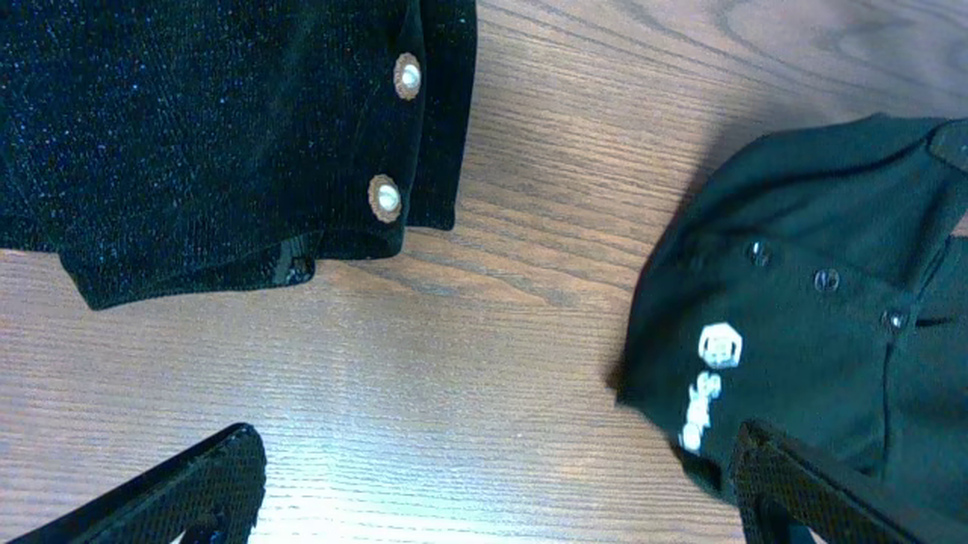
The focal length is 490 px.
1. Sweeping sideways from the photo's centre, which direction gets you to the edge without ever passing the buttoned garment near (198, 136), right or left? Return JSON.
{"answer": "right"}
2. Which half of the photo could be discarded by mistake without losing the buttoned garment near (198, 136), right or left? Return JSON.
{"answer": "right"}
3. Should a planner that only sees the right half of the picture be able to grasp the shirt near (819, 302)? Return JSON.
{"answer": "yes"}
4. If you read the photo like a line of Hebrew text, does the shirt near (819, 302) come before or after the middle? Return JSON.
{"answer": "before"}
